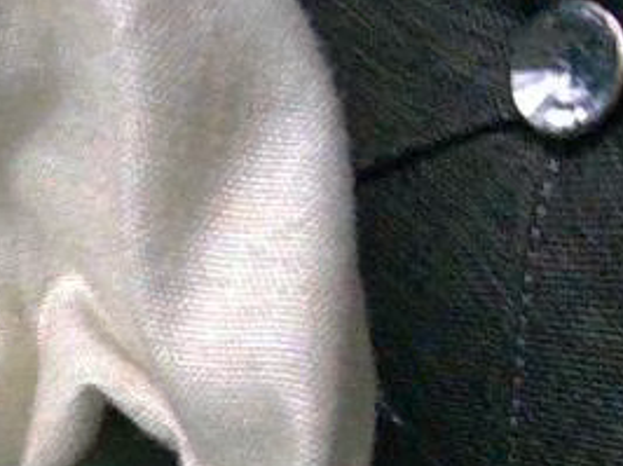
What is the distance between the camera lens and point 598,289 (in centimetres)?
9.9

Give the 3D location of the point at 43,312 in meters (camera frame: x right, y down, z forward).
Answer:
(-0.020, 0.006, 0.069)

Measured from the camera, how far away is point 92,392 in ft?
0.212

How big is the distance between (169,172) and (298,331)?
13 mm

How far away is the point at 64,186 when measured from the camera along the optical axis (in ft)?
0.214

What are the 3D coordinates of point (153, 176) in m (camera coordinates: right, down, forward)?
(-0.010, -0.004, 0.061)

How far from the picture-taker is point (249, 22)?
0.065m

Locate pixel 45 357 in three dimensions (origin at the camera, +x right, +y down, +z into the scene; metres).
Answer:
(-0.020, 0.009, 0.068)

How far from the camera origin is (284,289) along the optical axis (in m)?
0.062

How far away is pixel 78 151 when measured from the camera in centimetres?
6.4

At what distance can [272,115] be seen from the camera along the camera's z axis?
0.065 metres

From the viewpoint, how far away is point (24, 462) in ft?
0.221

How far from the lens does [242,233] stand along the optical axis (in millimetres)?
63
